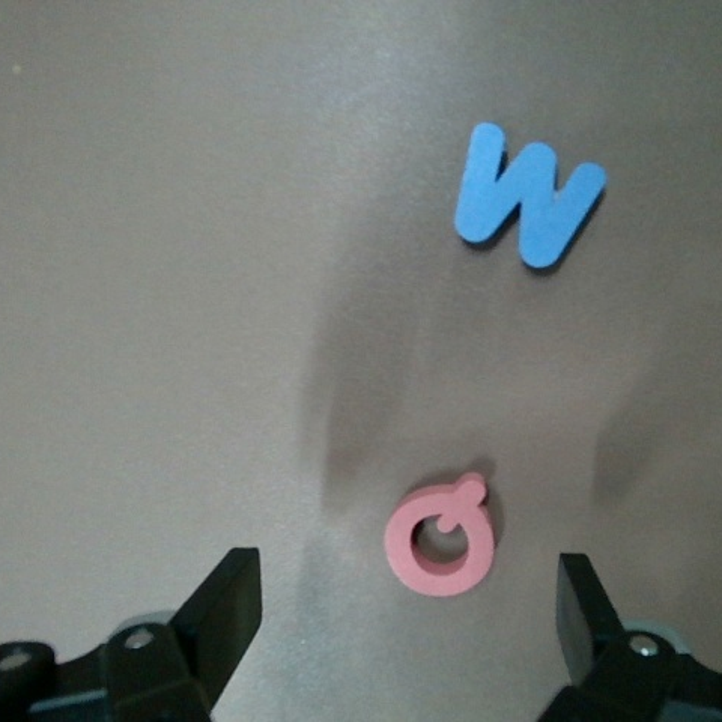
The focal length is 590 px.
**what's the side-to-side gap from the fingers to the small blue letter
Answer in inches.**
1.6 inches right

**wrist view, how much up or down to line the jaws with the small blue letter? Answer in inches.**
4.1 inches up

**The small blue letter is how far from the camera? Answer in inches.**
~6.2 inches

